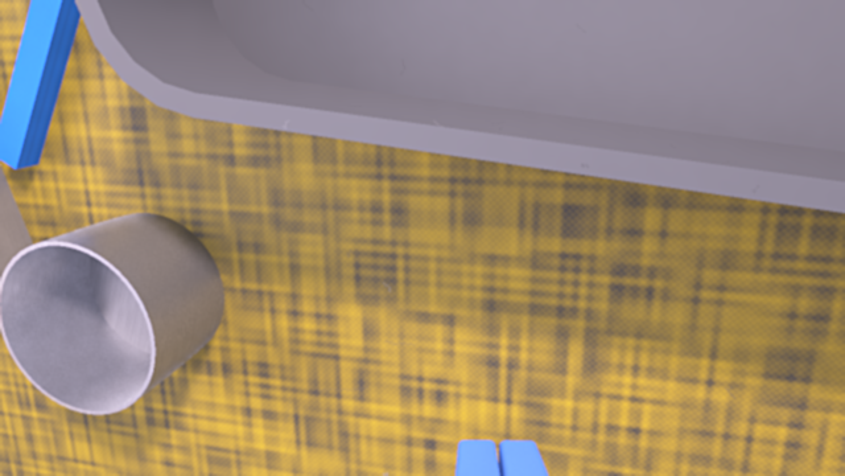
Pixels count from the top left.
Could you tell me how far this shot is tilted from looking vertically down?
~22°
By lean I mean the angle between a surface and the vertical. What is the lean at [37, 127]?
~0°
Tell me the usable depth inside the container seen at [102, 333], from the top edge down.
~4.0 cm
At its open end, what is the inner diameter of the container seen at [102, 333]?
~5.8 cm
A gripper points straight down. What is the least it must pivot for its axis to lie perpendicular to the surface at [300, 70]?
~0°
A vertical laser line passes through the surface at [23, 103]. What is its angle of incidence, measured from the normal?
~0°
